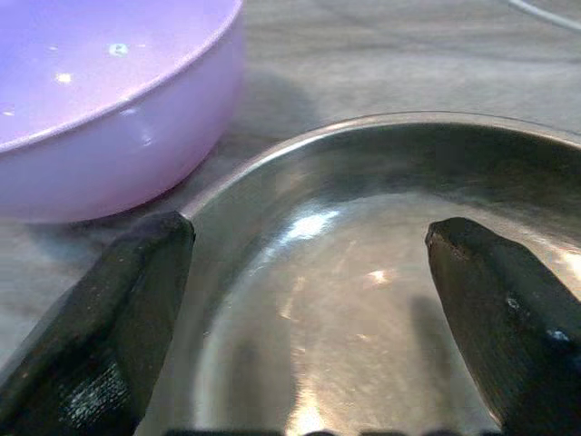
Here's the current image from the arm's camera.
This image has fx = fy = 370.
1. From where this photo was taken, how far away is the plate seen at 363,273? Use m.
0.127 m
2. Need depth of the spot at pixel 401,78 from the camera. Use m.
0.176 m
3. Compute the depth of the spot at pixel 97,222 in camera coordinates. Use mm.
148 mm
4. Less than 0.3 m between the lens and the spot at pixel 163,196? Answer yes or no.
yes
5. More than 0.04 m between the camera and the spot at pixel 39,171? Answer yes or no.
yes
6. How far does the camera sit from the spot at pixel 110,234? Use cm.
14.2 cm
